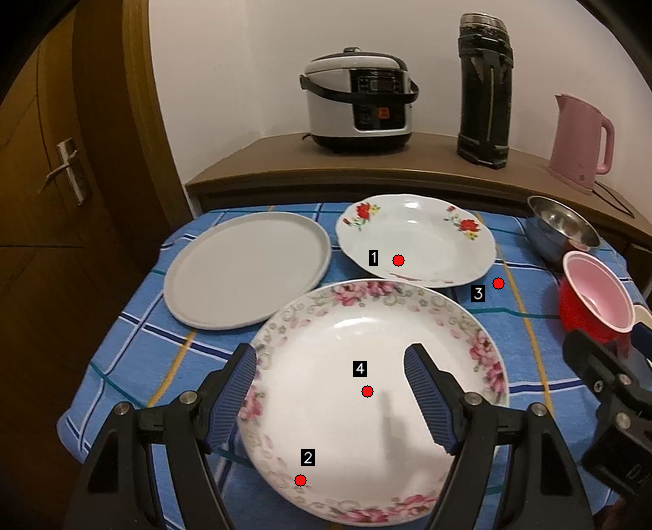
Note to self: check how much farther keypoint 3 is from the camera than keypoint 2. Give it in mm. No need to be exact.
113
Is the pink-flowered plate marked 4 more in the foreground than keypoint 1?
yes
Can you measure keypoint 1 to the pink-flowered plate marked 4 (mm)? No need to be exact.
148
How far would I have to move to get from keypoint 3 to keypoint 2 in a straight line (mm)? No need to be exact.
251
